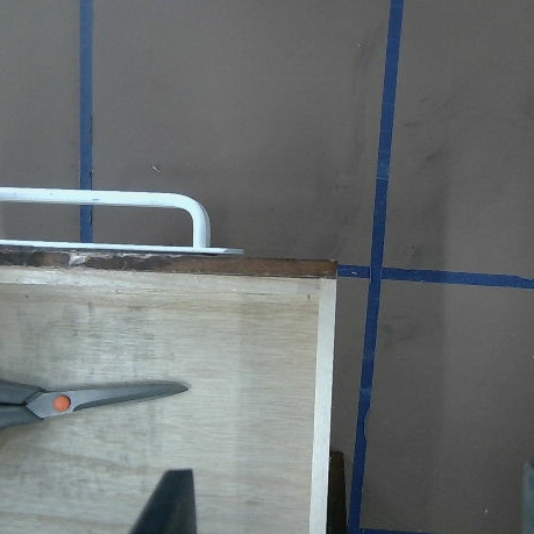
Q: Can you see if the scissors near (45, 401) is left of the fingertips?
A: Yes.
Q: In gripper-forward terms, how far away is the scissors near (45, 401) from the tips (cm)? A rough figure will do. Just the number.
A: 18
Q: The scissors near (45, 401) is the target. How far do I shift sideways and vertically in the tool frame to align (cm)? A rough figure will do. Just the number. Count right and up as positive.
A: -19, -4
